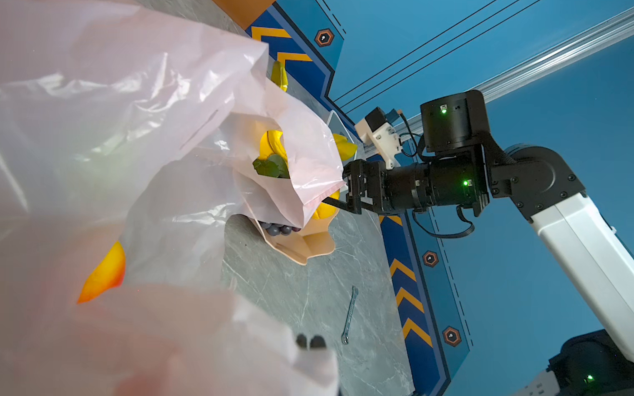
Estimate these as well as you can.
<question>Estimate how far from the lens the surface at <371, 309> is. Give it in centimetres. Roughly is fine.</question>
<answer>66</answer>
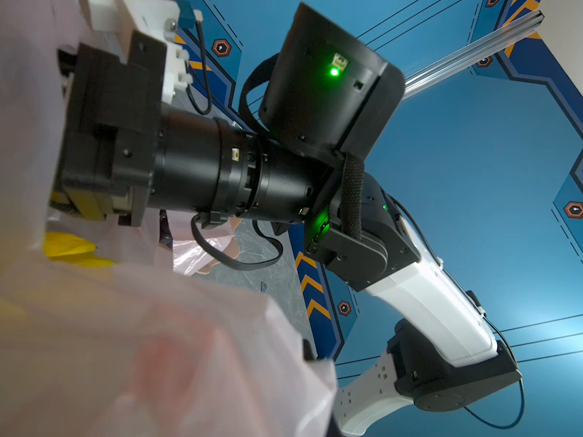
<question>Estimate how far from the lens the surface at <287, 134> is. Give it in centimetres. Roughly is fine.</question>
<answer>14</answer>
